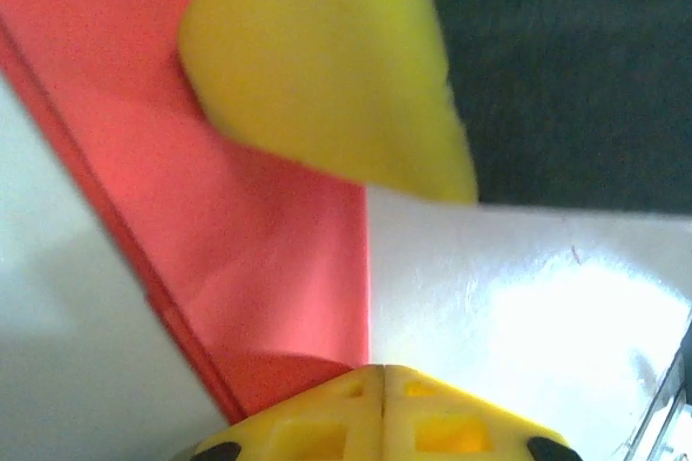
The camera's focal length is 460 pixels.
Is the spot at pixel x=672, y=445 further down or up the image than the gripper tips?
In the image, the spot at pixel x=672, y=445 appears further down.
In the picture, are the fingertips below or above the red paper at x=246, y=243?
The fingertips appear below the red paper at x=246, y=243 in the picture.
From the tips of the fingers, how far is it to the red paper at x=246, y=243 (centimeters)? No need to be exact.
It measures 4 cm.
